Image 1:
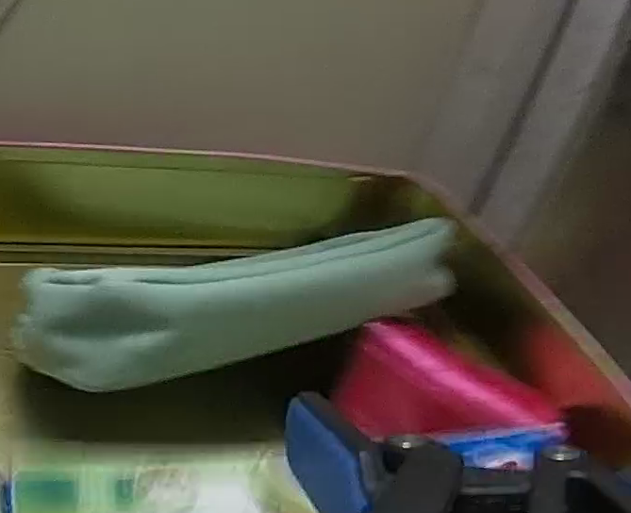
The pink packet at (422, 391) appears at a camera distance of 29.1 cm.
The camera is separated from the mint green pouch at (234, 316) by 25.8 cm.
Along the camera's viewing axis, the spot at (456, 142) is 54.0 cm out.
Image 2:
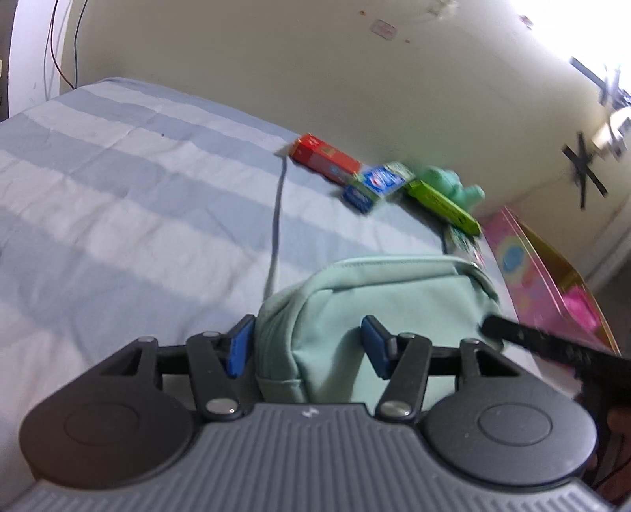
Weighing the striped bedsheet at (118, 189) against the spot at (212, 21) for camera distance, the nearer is the striped bedsheet at (118, 189).
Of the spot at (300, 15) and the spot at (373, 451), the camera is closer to the spot at (373, 451).
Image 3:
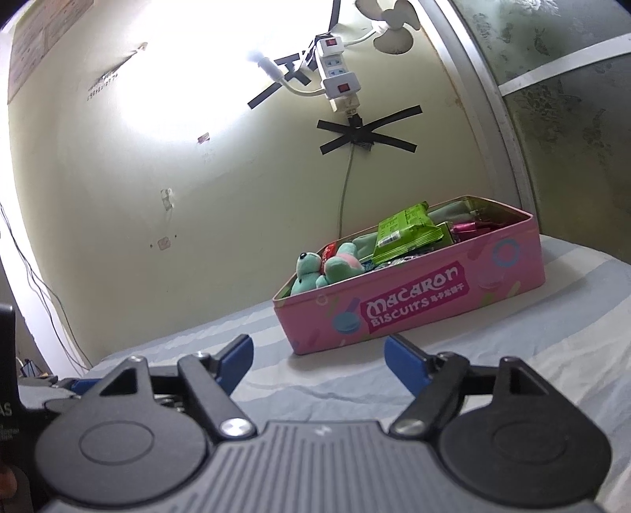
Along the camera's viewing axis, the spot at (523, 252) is 23.7 cm out.
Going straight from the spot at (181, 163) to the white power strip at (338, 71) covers 39.6 cm.
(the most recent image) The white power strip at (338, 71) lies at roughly 48.1 cm from the camera.
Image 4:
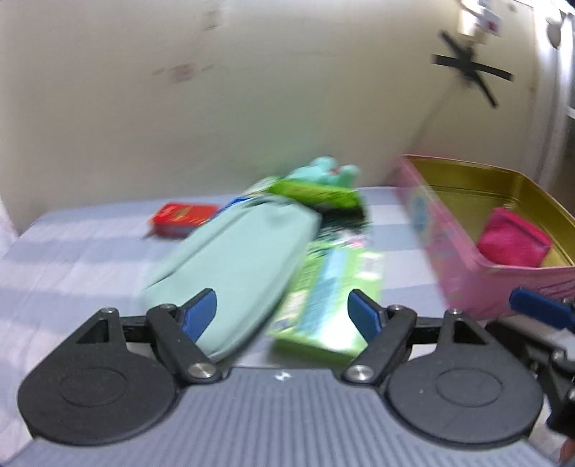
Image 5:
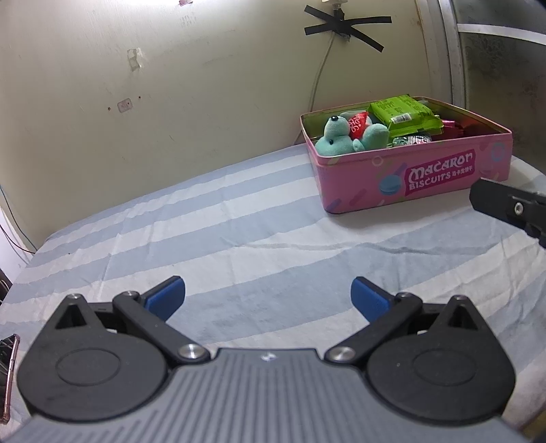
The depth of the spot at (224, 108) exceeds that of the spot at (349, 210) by 20.8 cm.
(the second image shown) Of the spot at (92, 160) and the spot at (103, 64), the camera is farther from the spot at (103, 64).
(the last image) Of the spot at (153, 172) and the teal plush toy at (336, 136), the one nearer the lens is the teal plush toy at (336, 136).
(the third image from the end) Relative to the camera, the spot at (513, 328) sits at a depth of 21.2 cm.
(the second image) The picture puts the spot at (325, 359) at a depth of 13.1 cm.
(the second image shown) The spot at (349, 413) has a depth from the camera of 6.0 cm.
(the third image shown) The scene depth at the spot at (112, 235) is 62.5 cm.
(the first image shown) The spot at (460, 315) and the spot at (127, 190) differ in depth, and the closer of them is the spot at (127, 190).
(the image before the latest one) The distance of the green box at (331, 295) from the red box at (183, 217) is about 21.8 cm.
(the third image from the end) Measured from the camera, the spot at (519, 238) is 23.5 cm away.
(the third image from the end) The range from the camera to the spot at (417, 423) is 5.8 cm.
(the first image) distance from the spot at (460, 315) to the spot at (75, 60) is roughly 24.9 cm
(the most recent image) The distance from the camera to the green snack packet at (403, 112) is 31.3 cm.
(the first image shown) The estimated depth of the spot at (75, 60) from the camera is 32.0 cm.
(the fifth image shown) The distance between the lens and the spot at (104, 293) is 28.4 cm.
